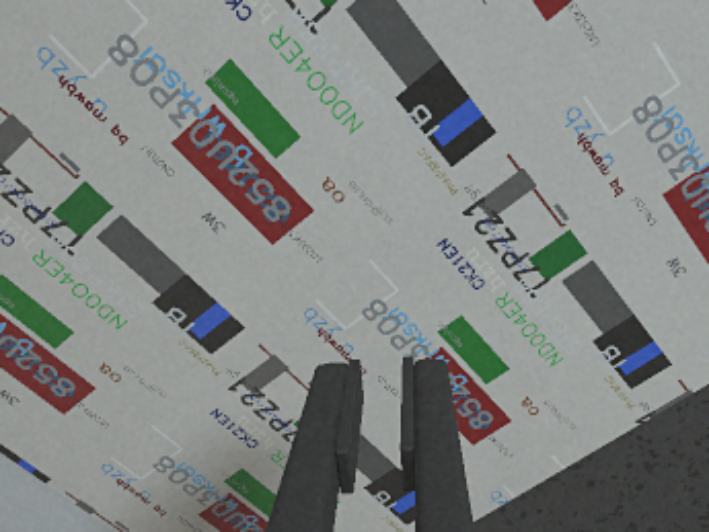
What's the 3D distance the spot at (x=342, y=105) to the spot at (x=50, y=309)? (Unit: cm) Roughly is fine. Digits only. 9
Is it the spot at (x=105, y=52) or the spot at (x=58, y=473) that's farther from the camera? spot at (x=58, y=473)
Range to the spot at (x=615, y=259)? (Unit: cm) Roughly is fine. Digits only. 15
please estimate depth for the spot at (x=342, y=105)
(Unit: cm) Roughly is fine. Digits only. 14
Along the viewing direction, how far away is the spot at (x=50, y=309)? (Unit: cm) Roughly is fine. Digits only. 17
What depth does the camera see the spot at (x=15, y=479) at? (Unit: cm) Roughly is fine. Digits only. 19
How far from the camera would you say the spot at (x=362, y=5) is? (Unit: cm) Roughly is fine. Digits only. 13
